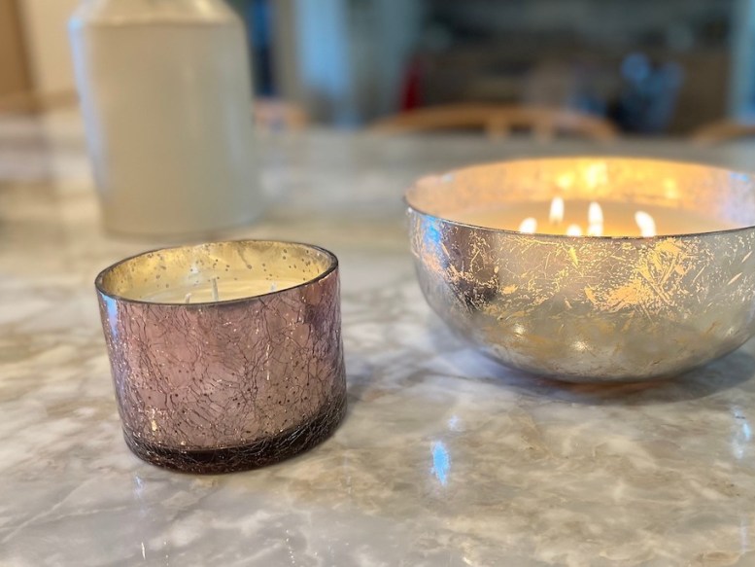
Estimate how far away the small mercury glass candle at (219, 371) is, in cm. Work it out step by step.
Edges: (106, 353), (344, 353)
Actual size ≈ 9.8 cm
Size in pixels = 344 − 106 = 238 px
Focal length ≈ 730 px
Depth = focal length × actual size / size in pixels = 730 × 9.8 / 238 = 30.1 cm
